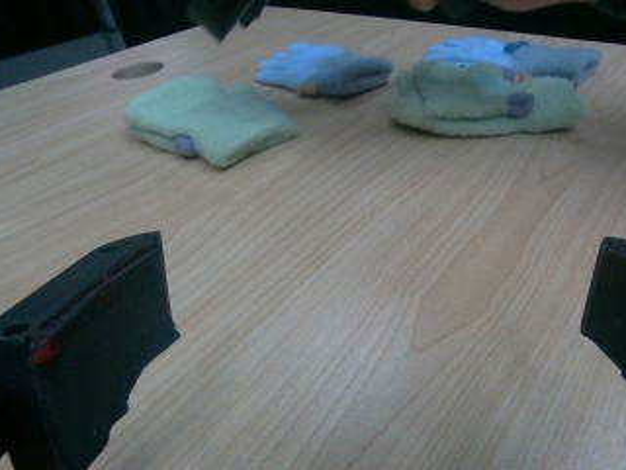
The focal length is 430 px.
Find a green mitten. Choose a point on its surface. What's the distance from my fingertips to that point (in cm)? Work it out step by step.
Where the fingertips would meet: at (372, 263), depth ≈ 11.4 cm
Green mitten: at (196, 120), depth ≈ 26.9 cm
Forward = object depth - fingertip depth = 26.9 - 11.4 = 15.5 cm
Right of the fingertips ≈ -9.8 cm
Down from the fingertips ≈ -8.0 cm
Distance = sqrt(forward^2 + right^2 + down^2) = sqrt(15.5^2 + (-9.8)^2 + (-8.0)^2) = 20.0 cm
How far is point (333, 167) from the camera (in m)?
0.25
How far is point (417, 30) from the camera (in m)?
0.45
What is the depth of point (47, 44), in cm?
143.8
